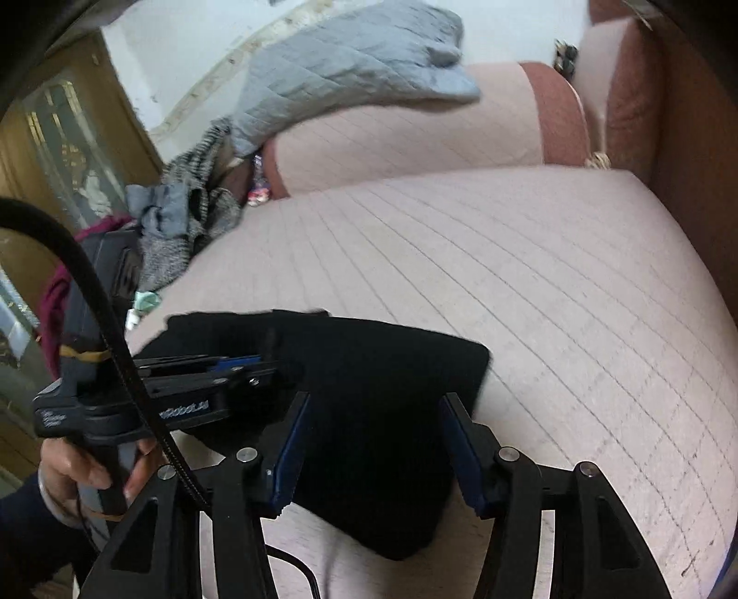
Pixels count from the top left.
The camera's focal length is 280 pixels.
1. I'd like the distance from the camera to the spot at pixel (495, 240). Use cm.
31.2 centimeters
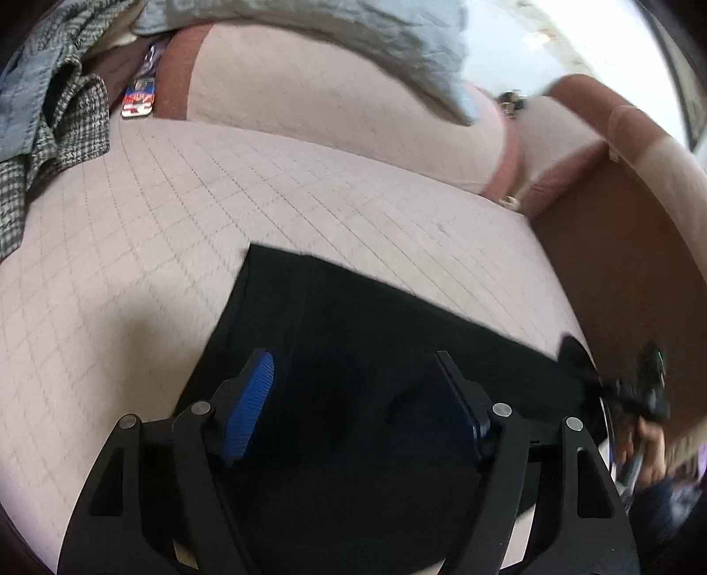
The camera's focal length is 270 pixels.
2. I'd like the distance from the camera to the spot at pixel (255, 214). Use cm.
28.8 centimeters
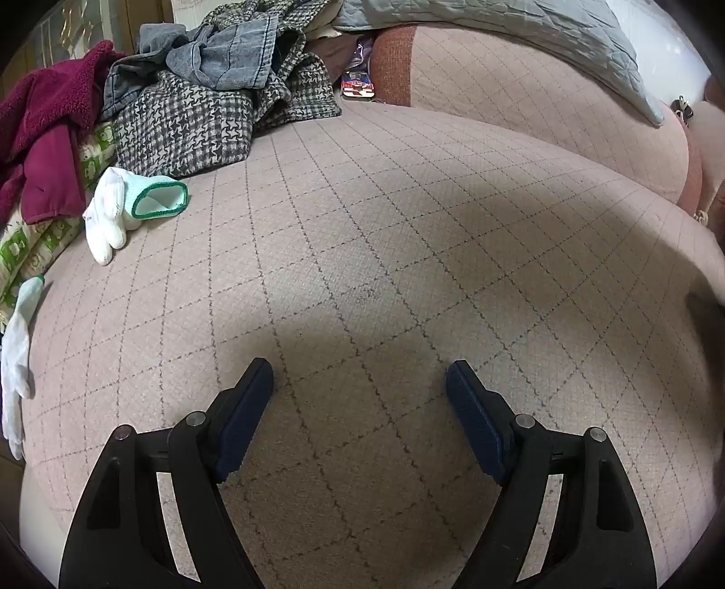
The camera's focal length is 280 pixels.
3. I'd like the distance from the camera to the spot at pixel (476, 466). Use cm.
9.3 centimeters
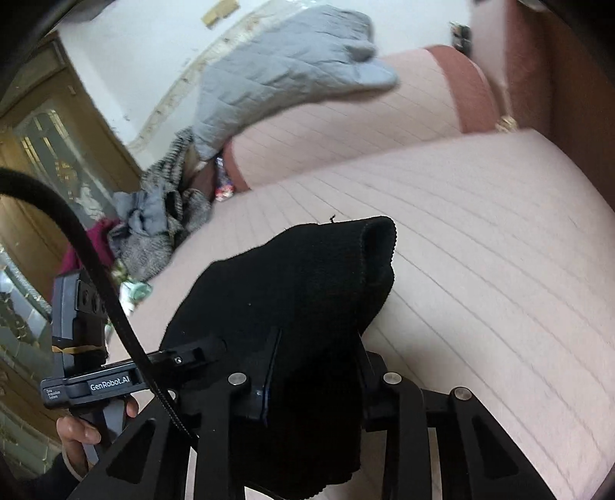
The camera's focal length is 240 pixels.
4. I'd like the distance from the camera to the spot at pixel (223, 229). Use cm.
55.0 centimeters
